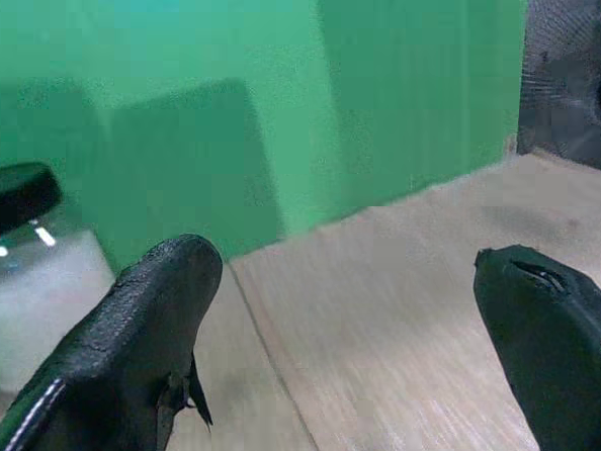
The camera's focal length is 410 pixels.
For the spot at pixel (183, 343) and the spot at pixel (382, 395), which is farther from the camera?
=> The spot at pixel (382, 395).
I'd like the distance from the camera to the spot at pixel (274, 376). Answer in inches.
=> 10.9 inches.
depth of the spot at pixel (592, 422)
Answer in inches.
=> 2.5 inches.
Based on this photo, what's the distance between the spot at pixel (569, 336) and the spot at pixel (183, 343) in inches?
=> 2.7 inches.
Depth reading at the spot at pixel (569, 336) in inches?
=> 2.6 inches.
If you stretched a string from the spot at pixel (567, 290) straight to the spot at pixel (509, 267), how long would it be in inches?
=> 0.5 inches.
